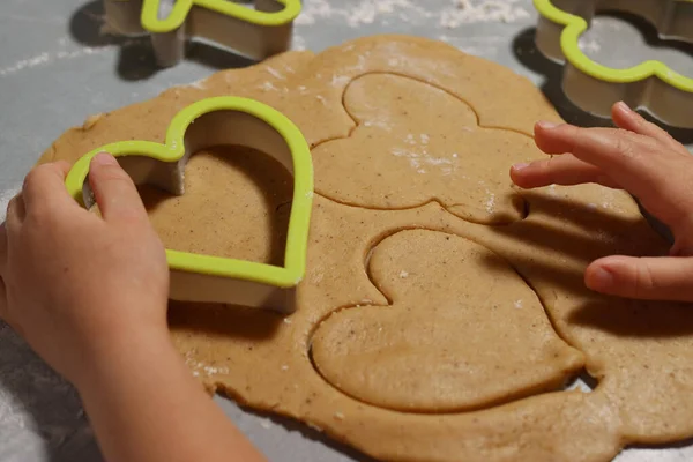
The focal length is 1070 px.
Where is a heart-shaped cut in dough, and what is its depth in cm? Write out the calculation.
Location: (444, 332)
Opposite edges: (319, 327), (580, 352)
Size in the image = sqrt((580 - 319)^2 + (352 - 327)^2) = 262 px
Physical size ≈ 8.3 cm
Depth = focal length * physical size / size in the image = 1070 * 8.3 / 262 = 33.9 cm
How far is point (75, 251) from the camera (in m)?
0.309
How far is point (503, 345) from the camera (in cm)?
33.7
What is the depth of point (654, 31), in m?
0.478
